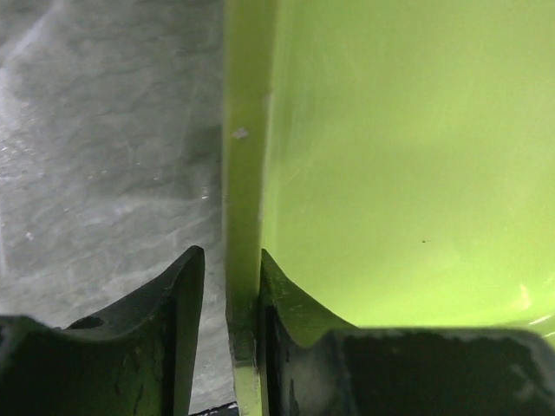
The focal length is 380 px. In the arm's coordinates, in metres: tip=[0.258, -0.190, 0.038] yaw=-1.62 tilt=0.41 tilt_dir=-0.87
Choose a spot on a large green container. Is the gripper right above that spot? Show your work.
Large green container: at (418, 108)
Spot straight below the gripper: (209, 210)
Gap right in the picture: about 0.088 m
Gap up in the picture: about 0.046 m
Picture right, in the arm's axes = (cos(yaw), sin(yaw)) = (cos(-1.62), sin(-1.62)) = (-0.049, -0.999)
Picture up, in the arm's axes = (-sin(yaw), cos(yaw)) = (0.999, -0.049)
Move = gap right * picture right + gap up * picture up = 0.088 * (-0.049, -0.999) + 0.046 * (0.999, -0.049) = (0.042, -0.090) m
New position = tip + move = (0.258, -0.190) + (0.042, -0.090) = (0.300, -0.280) m
Length of the move = sqrt(0.042^2 + (-0.090)^2) = 0.099 m
Lined up (within 0.02 m)? 0.099 >= 0.02, so no
